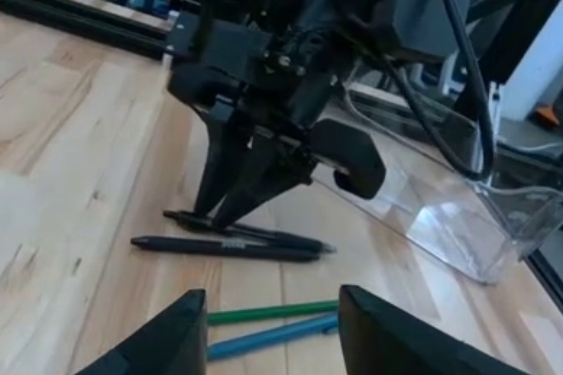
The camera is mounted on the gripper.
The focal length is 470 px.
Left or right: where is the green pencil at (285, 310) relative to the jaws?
right
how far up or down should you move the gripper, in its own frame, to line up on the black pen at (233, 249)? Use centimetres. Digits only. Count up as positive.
-8.0
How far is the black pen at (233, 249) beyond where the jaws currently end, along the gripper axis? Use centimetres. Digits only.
22.6
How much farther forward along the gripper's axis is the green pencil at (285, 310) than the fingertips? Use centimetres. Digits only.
18.2
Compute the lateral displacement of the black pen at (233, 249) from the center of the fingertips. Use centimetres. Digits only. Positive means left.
0.6
